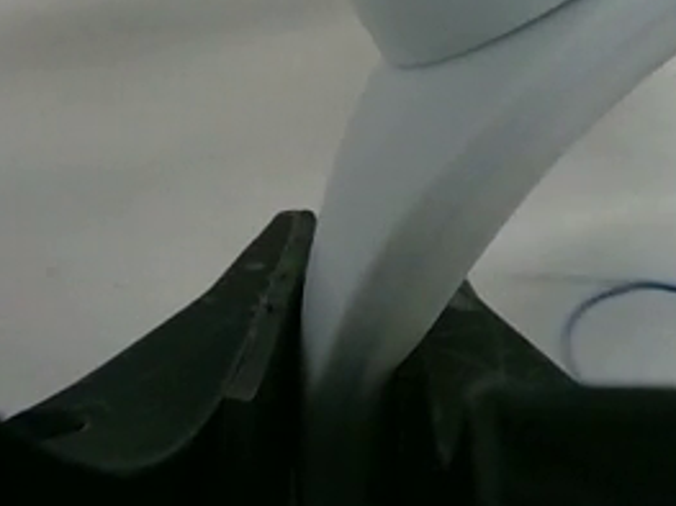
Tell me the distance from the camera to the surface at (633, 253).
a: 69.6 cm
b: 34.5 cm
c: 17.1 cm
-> b
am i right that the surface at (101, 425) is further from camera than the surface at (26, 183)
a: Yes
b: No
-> b
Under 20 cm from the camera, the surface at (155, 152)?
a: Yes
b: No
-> b
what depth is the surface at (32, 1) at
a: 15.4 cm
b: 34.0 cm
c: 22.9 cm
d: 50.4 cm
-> b
